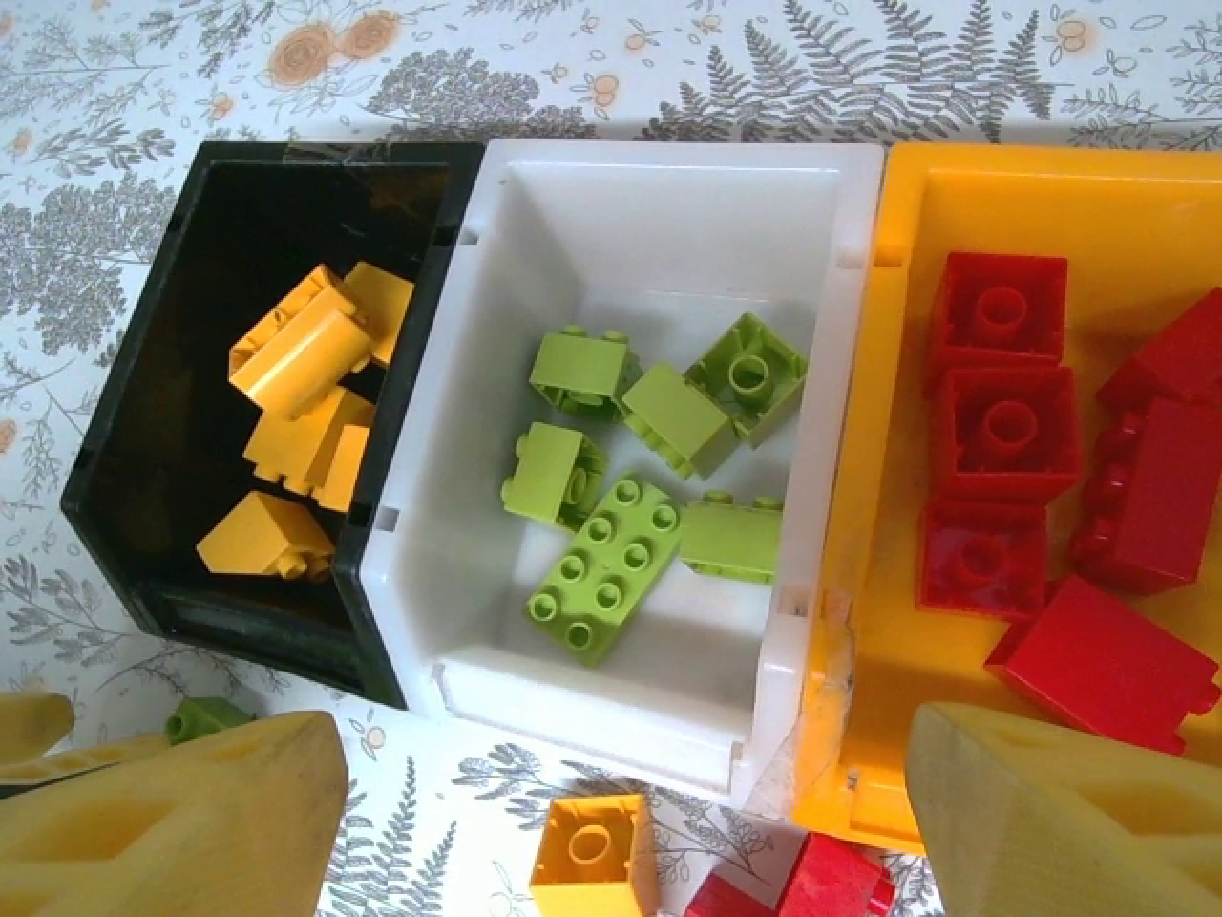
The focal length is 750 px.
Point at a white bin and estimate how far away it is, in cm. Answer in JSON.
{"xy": [655, 243], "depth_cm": 25.2}
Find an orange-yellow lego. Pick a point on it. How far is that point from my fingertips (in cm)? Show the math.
Where the fingertips would meet: pixel (626, 742), depth ≈ 9.3 cm
Orange-yellow lego: pixel (270, 535), depth ≈ 27.2 cm
Ahead = object depth − fingertip depth = 27.2 − 9.3 = 17.9 cm
Right of the fingertips ≈ -12.8 cm
Down from the fingertips ≈ -0.7 cm
Straight-line distance = √(ahead² + right² + down²) = √(17.9² + (-12.8)² + (-0.7)²) = 22.0 cm
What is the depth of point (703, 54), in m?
0.319
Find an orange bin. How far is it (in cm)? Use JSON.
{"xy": [1135, 218], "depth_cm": 18.9}
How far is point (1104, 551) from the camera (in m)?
0.200
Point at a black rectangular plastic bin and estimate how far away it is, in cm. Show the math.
Pixel: (264, 211)
Edges: (225, 650), (298, 145)
Apparent span = √((298 − 225)² + (650 − 145)²) = 510 px
Real span ≈ 18.0 cm
Depth = focal length × real span ÷ apparent span = 750 × 18.0 ÷ 510 = 26.5 cm
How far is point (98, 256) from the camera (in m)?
0.392
